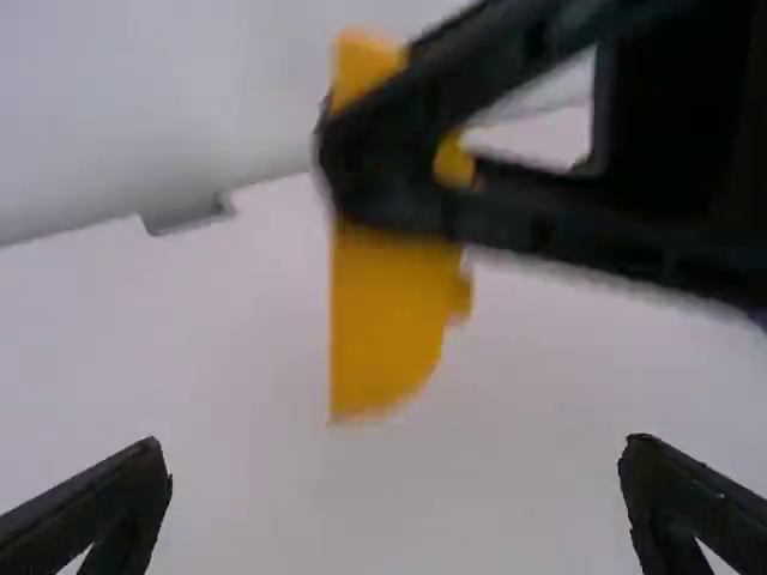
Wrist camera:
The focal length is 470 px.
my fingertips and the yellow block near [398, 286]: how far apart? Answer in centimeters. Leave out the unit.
4.0
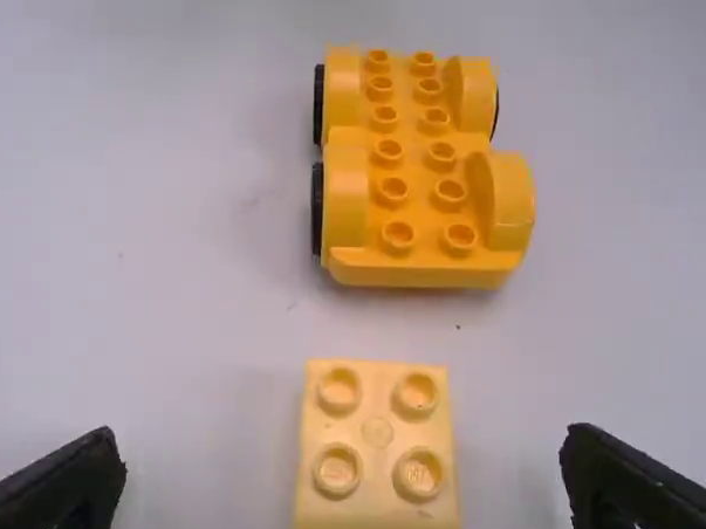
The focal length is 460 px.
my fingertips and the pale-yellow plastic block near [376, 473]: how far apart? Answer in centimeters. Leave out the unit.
0.9
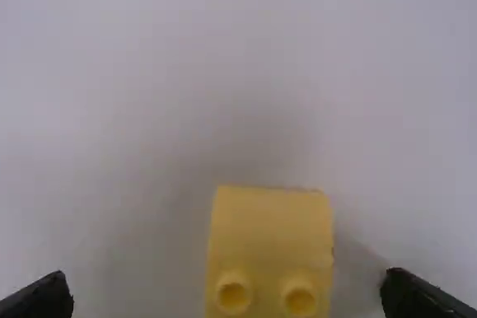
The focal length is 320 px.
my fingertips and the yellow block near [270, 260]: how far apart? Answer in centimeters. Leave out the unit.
2.7
